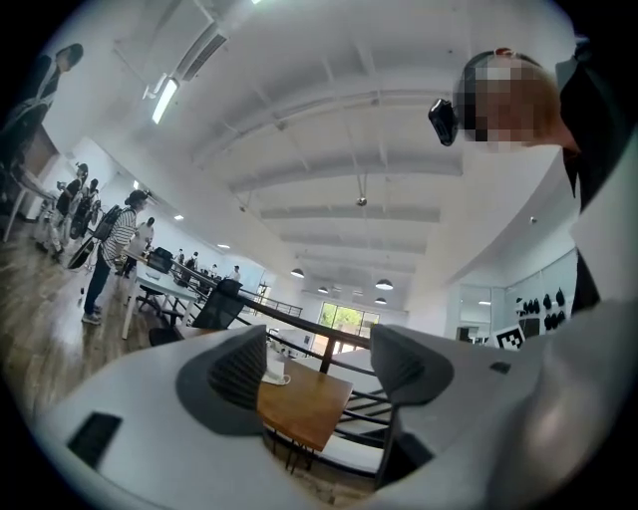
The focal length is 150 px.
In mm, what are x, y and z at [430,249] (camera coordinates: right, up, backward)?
(3299, 113, -3899)

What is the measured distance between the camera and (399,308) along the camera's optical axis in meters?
5.499

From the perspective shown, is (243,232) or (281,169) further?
(243,232)

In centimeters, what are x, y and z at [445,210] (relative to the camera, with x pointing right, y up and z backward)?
(281.7, 95.9, -273.3)

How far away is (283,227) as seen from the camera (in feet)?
17.402

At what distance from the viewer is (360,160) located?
241.1 cm

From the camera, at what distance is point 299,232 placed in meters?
5.415

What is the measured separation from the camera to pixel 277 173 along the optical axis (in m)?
3.126

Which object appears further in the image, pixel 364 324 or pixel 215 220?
pixel 364 324

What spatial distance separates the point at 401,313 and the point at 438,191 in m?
4.870

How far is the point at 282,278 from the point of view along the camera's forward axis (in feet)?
19.016

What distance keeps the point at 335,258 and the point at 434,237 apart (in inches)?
141.28

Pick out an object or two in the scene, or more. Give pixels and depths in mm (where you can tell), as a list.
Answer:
- table (304, 403)
- bag (276, 376): 578 mm

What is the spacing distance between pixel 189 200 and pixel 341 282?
5.886 metres

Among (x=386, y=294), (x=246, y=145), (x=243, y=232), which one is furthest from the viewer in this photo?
(x=386, y=294)

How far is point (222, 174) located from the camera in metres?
3.324

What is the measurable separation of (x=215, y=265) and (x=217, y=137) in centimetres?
373.6

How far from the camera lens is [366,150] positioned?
2202 mm
